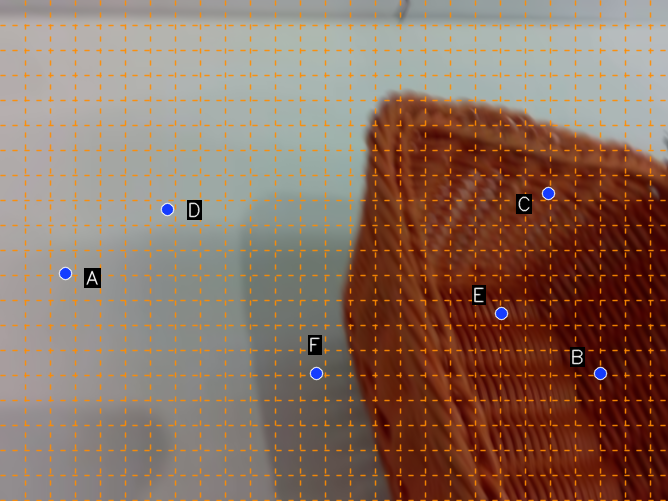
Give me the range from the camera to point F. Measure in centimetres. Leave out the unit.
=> 29.4
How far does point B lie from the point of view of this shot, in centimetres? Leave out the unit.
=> 32.8
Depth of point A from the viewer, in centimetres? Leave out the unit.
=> 27.9
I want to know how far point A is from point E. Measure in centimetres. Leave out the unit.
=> 21.9
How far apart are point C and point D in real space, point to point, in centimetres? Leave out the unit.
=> 18.6
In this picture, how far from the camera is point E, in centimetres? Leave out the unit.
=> 34.4
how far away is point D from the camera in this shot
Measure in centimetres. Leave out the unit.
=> 31.8
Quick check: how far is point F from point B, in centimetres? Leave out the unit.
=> 14.9
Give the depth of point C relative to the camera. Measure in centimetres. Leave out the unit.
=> 30.7
